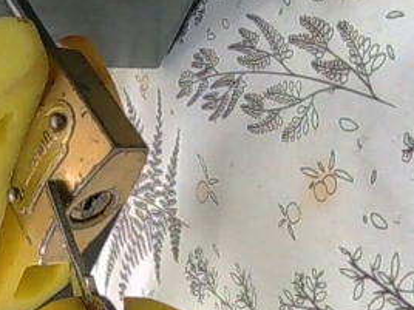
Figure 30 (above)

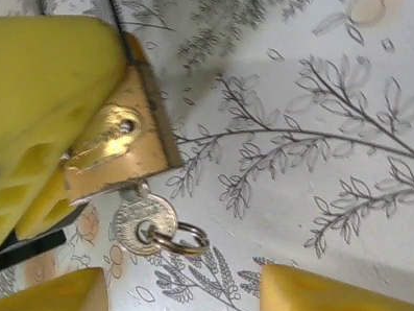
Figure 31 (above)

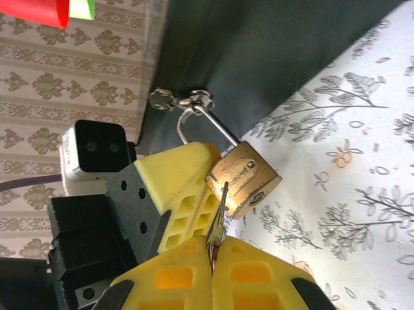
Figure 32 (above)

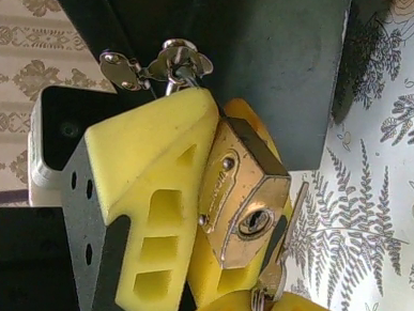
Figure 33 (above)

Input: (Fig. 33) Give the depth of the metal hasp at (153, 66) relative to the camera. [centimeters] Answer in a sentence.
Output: The z-distance from the camera to the metal hasp at (153, 66) is 14.7 centimetres.
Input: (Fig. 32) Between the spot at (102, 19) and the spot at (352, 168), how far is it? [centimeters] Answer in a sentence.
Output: The spot at (352, 168) and the spot at (102, 19) sit about 77.0 centimetres from each other.
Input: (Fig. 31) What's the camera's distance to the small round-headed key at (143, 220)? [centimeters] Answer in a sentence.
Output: The small round-headed key at (143, 220) sits 9.6 centimetres from the camera.
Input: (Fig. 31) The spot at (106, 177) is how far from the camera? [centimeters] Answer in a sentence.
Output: The spot at (106, 177) is at a depth of 9.0 centimetres.
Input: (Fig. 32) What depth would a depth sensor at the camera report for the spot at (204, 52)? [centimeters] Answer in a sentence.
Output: The distance from the camera to the spot at (204, 52) is 11.2 centimetres.
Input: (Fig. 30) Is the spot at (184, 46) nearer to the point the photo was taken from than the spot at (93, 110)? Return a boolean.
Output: false
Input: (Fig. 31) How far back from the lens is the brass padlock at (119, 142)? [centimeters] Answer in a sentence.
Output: The camera is separated from the brass padlock at (119, 142) by 8.8 centimetres.
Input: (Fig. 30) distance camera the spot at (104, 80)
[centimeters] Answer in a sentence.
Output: The camera is separated from the spot at (104, 80) by 10.6 centimetres.
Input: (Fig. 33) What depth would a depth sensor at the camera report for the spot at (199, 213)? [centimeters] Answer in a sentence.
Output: As far as I can tell, the spot at (199, 213) is 11.1 centimetres from the camera.
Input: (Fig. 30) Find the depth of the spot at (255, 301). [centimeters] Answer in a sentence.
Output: The distance between the lens and the spot at (255, 301) is 18.2 centimetres.
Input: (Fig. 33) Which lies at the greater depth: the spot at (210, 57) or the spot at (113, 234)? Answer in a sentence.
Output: In terms of distance to the camera, between the spot at (210, 57) and the spot at (113, 234) the larger belongs to the spot at (210, 57).
